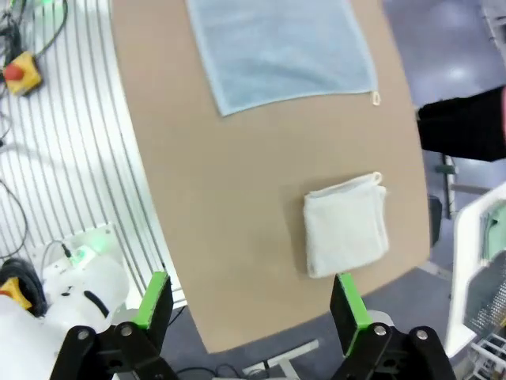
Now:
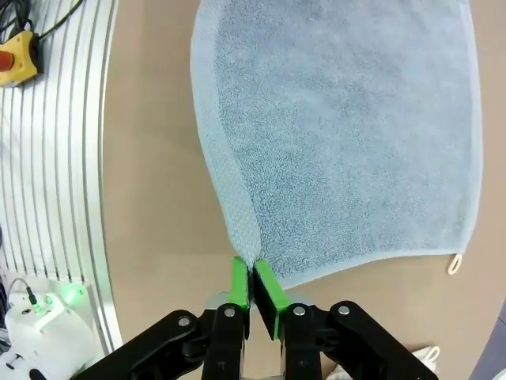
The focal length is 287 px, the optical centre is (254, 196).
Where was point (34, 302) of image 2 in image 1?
[70, 256]
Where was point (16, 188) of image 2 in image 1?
[37, 172]
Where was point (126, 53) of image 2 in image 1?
[127, 39]
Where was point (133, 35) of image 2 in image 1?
[128, 29]
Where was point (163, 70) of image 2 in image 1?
[151, 43]
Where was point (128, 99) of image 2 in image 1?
[134, 62]
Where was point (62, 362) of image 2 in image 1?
[107, 289]
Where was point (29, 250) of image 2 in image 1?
[55, 220]
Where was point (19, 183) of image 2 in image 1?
[38, 167]
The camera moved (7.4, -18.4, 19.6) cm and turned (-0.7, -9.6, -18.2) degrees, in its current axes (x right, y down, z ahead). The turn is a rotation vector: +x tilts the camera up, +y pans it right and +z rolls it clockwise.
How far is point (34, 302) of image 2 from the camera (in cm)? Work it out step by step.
Match in image 1: (70, 256)
Lens distortion: too large to triangulate
Depth ≈ 37.8 cm
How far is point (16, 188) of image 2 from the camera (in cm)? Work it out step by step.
Match in image 1: (37, 172)
Lens distortion: too large to triangulate
Depth ≈ 39.8 cm
